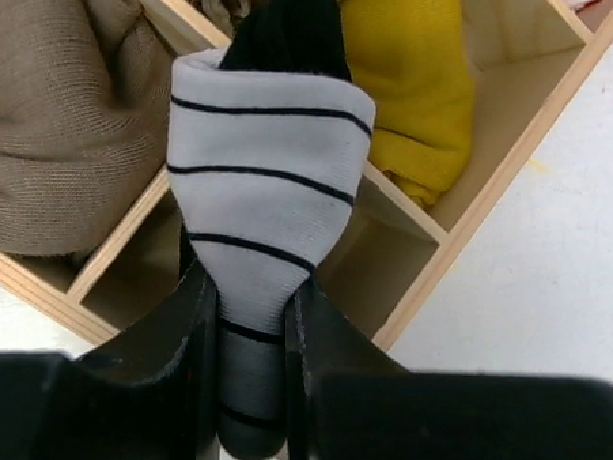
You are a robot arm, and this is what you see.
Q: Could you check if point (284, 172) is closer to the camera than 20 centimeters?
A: yes
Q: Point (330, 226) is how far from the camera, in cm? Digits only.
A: 11.7
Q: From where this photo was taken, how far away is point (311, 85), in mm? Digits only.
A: 111
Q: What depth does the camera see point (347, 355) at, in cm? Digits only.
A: 8.0
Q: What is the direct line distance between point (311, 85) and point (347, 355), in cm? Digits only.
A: 5.8
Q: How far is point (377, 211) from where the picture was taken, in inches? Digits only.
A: 6.9
